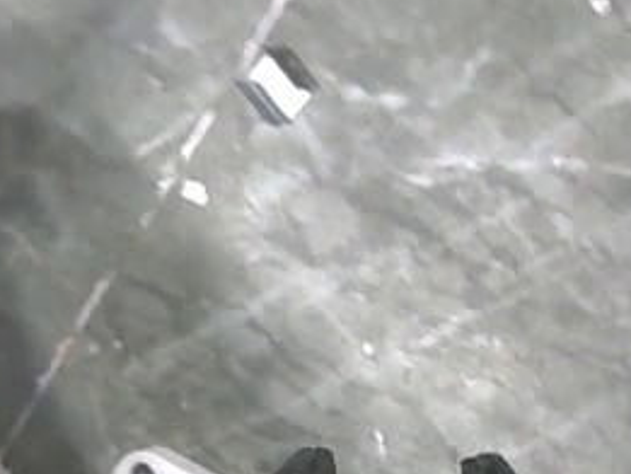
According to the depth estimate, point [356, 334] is 27.2 centimetres from the camera.
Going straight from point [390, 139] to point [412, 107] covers 1.0 centimetres.
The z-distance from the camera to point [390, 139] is 26.4 centimetres.
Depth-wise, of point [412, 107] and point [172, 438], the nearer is point [412, 107].
